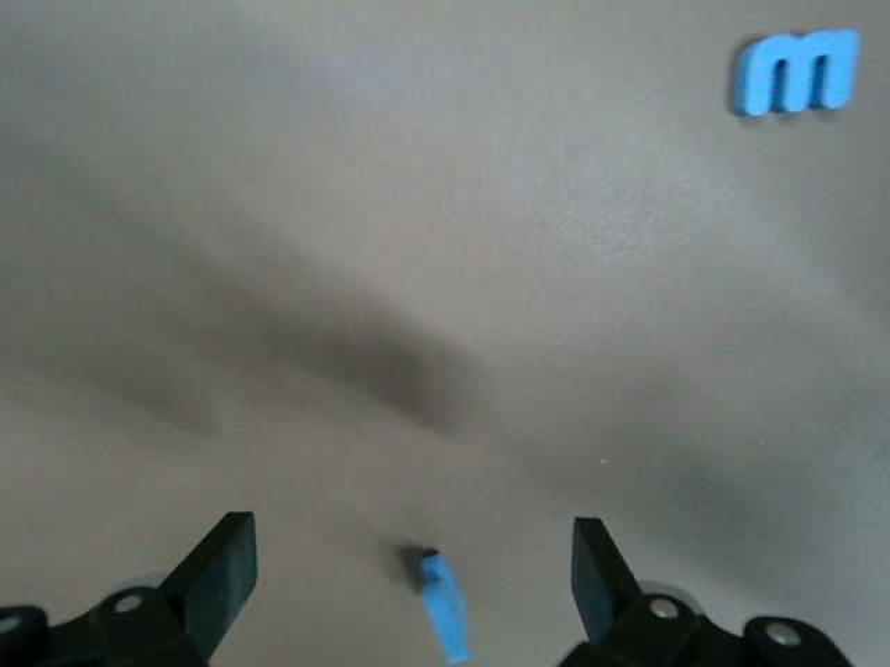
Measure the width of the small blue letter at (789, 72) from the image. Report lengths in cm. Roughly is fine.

Somewhere near 2 cm.

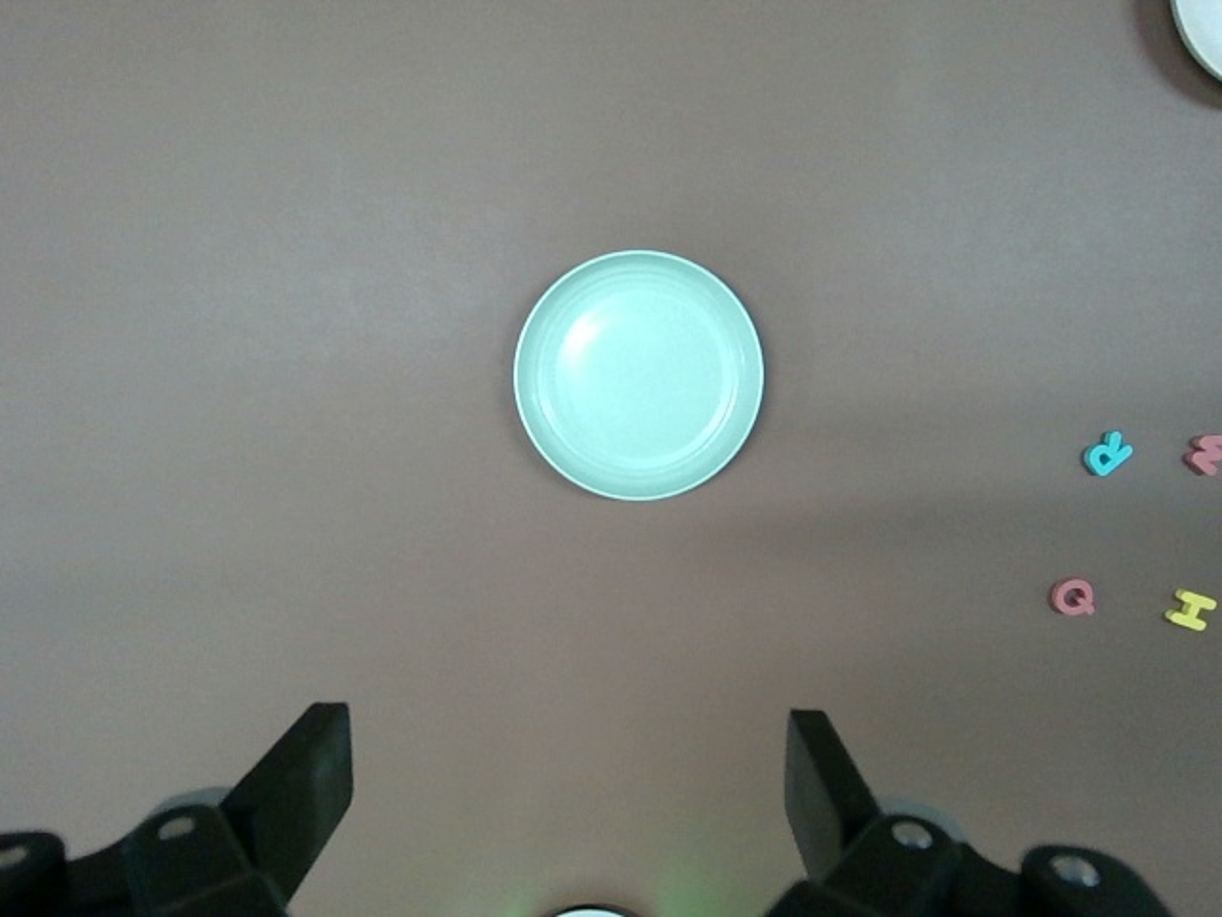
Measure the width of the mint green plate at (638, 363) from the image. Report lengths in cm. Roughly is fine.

Somewhere near 20 cm.

